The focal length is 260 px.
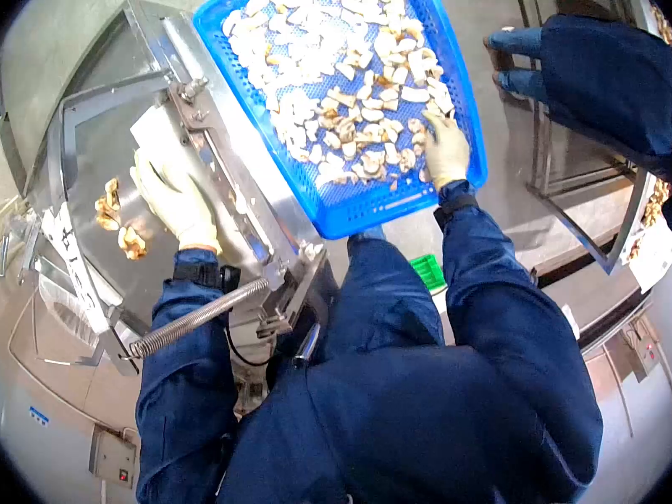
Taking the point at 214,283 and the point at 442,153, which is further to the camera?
the point at 442,153

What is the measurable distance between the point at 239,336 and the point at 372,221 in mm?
1335

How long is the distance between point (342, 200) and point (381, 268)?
19.1cm

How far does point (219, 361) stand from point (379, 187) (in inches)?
19.65

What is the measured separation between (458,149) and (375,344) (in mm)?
374

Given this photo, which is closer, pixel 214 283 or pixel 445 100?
pixel 214 283

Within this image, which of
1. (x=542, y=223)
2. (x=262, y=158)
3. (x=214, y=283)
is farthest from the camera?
(x=542, y=223)

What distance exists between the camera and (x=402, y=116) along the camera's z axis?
1.581 feet

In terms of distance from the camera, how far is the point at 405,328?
376 millimetres

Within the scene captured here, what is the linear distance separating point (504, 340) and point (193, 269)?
0.35m

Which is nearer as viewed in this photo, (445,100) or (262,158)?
(262,158)

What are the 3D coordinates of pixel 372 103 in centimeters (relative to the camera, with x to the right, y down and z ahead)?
(7.3, -30.4, 46.6)

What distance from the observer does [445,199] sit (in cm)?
41.5

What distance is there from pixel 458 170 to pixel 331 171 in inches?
11.03

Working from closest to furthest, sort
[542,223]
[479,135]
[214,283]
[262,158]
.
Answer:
[214,283], [262,158], [479,135], [542,223]

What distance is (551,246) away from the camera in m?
1.40

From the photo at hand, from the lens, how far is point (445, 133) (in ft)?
1.34

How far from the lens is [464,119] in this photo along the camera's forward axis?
44.7 cm

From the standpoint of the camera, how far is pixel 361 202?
0.62 metres

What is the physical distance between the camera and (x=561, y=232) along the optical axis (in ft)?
4.28

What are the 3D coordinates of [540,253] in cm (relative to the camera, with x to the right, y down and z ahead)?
(146.4, 2.8, 143.2)

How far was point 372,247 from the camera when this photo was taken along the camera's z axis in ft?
2.12

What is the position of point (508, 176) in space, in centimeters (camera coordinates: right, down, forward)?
(89.6, -38.8, 108.6)
